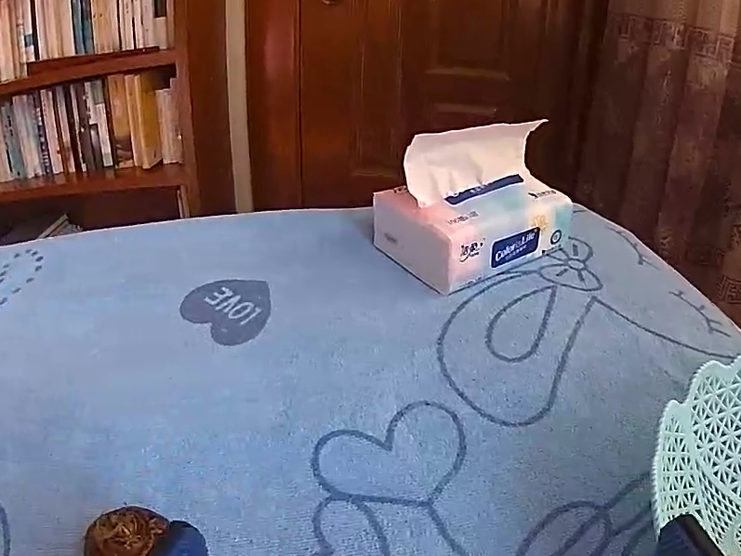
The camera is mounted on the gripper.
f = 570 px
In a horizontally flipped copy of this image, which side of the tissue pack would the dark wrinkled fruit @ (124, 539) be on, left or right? Right.
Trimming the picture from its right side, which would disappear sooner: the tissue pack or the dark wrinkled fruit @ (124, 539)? The tissue pack.
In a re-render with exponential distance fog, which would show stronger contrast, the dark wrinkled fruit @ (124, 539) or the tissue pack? The dark wrinkled fruit.
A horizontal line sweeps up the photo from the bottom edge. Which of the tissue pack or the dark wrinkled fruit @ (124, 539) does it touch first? The dark wrinkled fruit.
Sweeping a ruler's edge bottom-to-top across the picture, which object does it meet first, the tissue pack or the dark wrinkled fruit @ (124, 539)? The dark wrinkled fruit.
